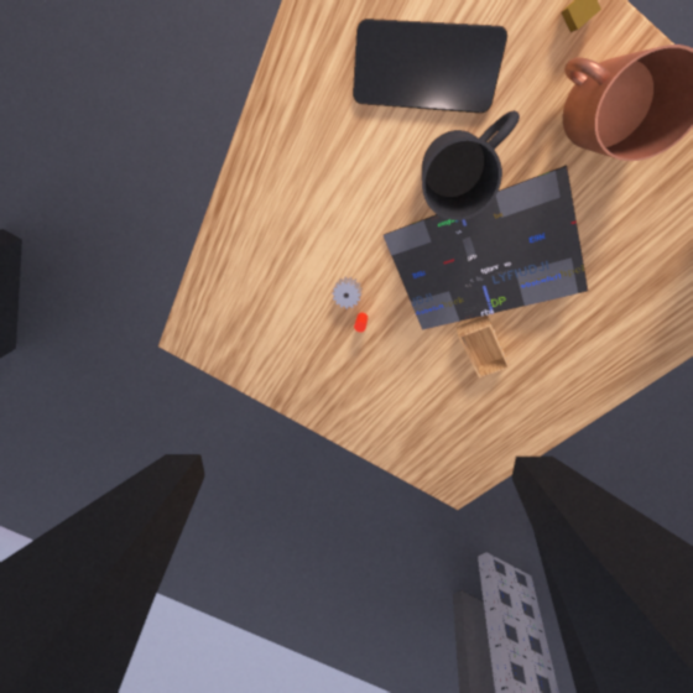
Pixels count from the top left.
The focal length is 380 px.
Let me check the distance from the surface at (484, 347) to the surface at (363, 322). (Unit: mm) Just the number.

191

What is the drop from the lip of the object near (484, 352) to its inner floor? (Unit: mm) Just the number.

25

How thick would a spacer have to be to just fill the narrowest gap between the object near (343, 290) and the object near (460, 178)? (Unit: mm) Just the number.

154

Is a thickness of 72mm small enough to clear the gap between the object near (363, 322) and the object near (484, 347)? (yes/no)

Yes

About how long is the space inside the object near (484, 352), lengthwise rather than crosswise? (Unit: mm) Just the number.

76

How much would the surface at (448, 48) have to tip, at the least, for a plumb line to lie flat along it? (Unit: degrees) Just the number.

90

